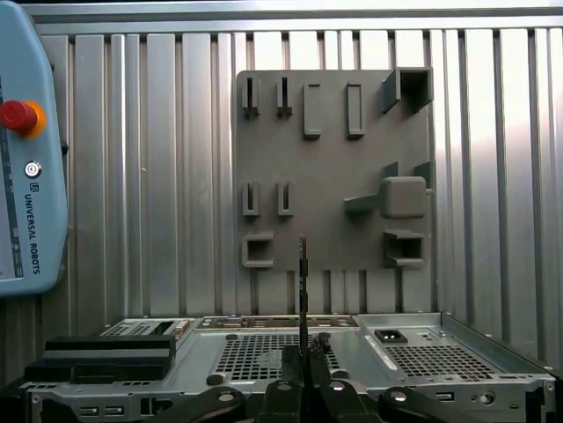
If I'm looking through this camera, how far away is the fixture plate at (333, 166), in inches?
I'd say 14.8 in.
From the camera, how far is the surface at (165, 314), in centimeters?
It's about 37.9 cm away.
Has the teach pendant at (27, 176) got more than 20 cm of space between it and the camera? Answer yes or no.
Yes
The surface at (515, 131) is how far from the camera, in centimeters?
Roughly 38.5 cm from the viewpoint.
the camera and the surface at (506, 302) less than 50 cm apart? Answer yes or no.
Yes
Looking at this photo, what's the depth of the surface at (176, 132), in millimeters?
About 382 mm.
